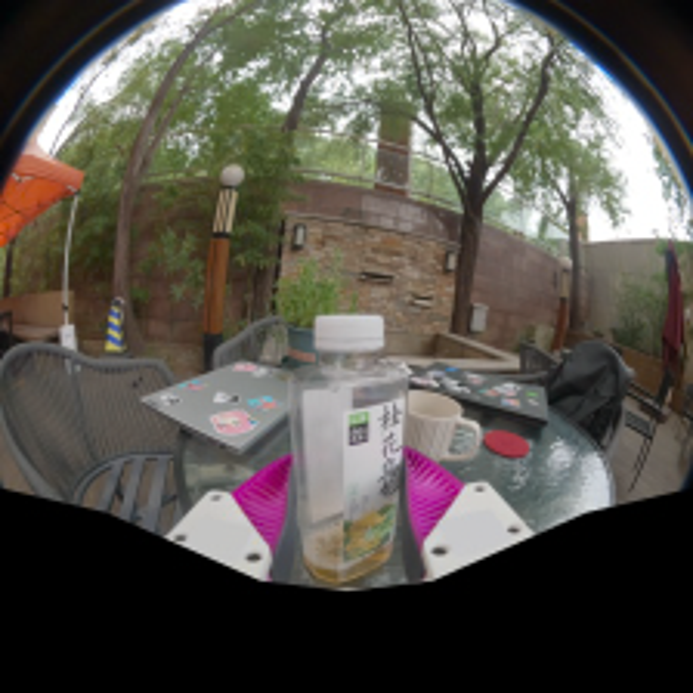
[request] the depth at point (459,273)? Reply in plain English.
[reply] 12.4 ft.
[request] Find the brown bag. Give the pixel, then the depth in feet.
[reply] I can't see the brown bag here.
